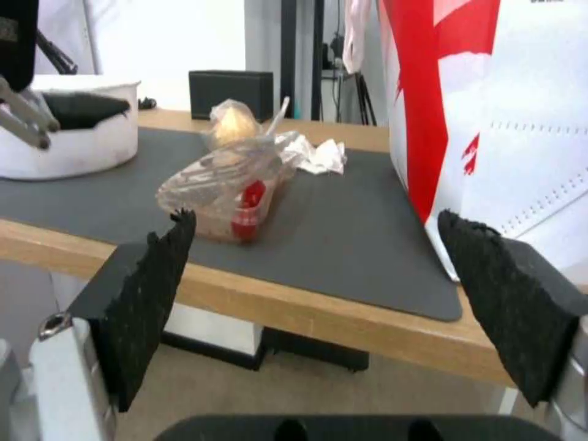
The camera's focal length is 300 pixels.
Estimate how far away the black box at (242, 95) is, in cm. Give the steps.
True size ≈ 22.1 cm
Opposite edges: (190, 94), (272, 96)
Size in pixels = √((272 - 190)² + (96 - 94)²) = 82 px
Distance from the camera = focal length × true size / size in pixels = 300 × 22.1 / 82 = 80.9 cm
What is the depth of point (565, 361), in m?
0.074
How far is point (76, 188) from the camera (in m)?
0.381
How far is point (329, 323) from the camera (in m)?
0.229
